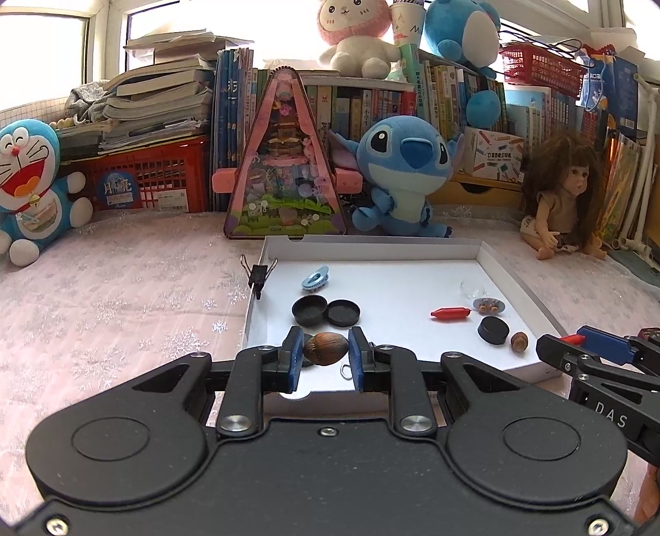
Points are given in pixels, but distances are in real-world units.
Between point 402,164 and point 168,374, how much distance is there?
15.79 inches

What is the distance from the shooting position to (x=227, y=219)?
43.6 centimetres

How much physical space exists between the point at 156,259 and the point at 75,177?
282mm

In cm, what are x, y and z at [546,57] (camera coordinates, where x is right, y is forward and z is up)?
(48.6, 43.8, 45.2)

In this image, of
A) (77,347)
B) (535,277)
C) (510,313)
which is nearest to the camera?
(77,347)

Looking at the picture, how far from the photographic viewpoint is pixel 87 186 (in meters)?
0.458

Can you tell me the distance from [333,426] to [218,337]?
0.763 ft

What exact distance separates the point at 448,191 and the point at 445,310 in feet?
1.047

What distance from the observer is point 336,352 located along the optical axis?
0.146 m

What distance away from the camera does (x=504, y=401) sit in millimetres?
61

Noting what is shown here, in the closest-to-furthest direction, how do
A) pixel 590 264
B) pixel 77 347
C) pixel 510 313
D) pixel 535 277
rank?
pixel 77 347 → pixel 510 313 → pixel 535 277 → pixel 590 264

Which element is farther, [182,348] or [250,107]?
[250,107]

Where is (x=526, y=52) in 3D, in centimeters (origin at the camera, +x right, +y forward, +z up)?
(43.0, 44.9, 45.1)

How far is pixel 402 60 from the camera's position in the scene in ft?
1.629

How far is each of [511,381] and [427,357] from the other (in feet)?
0.642

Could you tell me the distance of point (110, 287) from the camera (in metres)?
0.311

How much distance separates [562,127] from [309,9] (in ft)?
2.094

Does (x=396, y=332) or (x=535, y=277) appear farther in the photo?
(x=535, y=277)

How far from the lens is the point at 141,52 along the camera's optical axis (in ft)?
1.300

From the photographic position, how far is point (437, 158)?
16.22 inches

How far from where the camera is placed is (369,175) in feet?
1.464

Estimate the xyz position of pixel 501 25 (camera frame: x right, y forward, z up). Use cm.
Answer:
(44.6, 52.0, 60.4)

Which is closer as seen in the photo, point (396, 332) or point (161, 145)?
point (396, 332)
